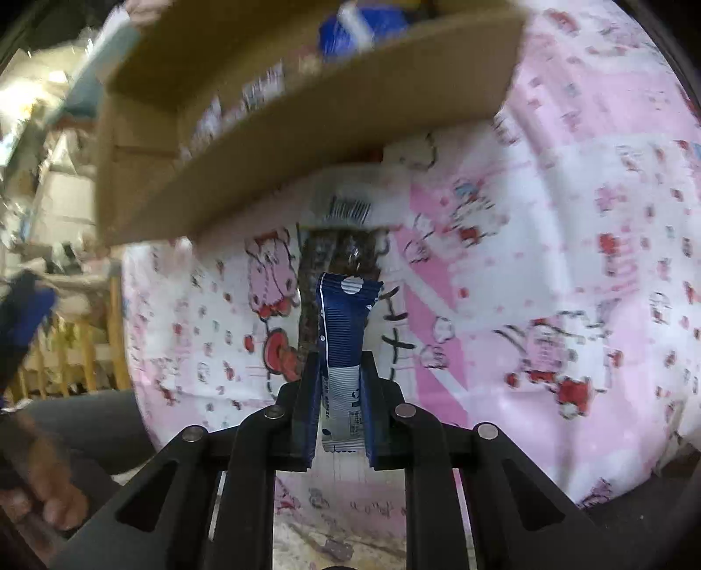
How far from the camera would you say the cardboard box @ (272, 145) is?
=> Along the camera's viewing axis, the cardboard box @ (272, 145) is 0.108 m out.
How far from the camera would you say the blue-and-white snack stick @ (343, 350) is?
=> Along the camera's viewing axis, the blue-and-white snack stick @ (343, 350) is 0.107 m out.
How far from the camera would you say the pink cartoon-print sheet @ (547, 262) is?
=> Along the camera's viewing axis, the pink cartoon-print sheet @ (547, 262) is 0.100 m out.
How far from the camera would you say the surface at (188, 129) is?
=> Along the camera's viewing axis, the surface at (188, 129) is 0.215 m out.
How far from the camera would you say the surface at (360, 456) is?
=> Along the camera's viewing axis, the surface at (360, 456) is 0.135 m out.
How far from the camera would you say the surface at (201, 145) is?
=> Along the camera's viewing axis, the surface at (201, 145) is 0.085 m out.
